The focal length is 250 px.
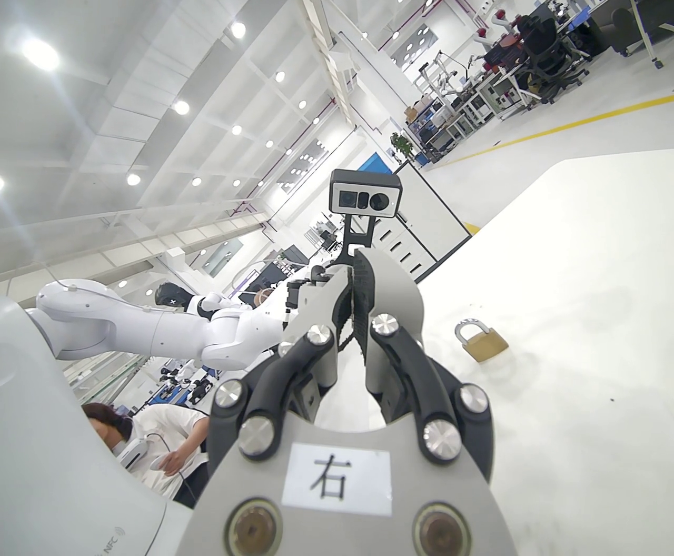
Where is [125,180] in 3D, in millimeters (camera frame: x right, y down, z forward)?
(-3190, -1248, 3553)

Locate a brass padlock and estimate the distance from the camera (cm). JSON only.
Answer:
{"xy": [481, 340], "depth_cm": 30.7}

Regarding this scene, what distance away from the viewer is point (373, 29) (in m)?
5.19

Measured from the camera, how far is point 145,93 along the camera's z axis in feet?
9.45

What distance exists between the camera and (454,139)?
5.86 metres

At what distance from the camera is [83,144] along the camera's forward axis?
2.71 metres

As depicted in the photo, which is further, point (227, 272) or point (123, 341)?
point (227, 272)

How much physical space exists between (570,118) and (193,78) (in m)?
4.66

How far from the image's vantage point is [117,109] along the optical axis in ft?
9.03

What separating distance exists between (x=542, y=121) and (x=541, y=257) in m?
4.18

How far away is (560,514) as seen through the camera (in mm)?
152

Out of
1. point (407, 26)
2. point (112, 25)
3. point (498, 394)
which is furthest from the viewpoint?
point (407, 26)

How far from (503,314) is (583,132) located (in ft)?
9.78

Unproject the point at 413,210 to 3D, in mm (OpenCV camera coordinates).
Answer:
(769, -554, 2564)

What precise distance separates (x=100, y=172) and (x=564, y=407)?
4712mm

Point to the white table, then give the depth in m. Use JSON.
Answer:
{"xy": [579, 253], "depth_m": 0.313}

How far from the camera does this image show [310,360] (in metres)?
0.08

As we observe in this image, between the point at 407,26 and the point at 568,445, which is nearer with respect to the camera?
the point at 568,445

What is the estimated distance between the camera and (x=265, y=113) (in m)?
5.02
